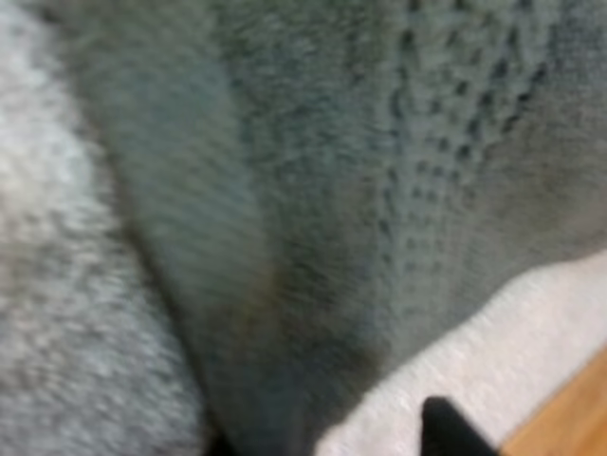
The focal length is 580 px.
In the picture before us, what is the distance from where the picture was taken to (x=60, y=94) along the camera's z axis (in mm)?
62

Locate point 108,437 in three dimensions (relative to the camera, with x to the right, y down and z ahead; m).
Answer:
(-0.032, 0.031, 0.089)

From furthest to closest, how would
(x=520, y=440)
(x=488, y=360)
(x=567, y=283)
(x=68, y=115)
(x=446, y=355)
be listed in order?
(x=520, y=440)
(x=567, y=283)
(x=488, y=360)
(x=446, y=355)
(x=68, y=115)

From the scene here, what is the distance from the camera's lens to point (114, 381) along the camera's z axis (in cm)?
8.5

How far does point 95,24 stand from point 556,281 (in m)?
0.178

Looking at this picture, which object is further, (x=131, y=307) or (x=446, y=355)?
(x=446, y=355)

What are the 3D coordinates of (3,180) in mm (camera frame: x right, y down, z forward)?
(-33, -6, 62)

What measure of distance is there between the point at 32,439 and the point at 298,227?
4.9 cm

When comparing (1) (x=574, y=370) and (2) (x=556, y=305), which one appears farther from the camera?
(1) (x=574, y=370)

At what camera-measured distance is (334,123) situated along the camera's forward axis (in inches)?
3.48

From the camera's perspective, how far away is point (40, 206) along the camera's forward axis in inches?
2.61

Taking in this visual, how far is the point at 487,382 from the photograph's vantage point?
0.195 m

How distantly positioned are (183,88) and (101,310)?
0.032 meters

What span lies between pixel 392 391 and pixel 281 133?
8.4 centimetres

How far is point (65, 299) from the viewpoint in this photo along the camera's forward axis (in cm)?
7.4

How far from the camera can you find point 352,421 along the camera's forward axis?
0.136 m

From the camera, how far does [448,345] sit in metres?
0.156

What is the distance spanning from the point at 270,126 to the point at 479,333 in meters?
0.112

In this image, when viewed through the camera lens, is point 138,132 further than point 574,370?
No

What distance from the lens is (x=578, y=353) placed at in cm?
27.0

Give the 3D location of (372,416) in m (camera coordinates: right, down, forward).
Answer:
(0.014, 0.044, 0.142)

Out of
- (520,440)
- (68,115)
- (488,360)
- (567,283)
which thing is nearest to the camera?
(68,115)

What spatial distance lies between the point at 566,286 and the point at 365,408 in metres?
0.110
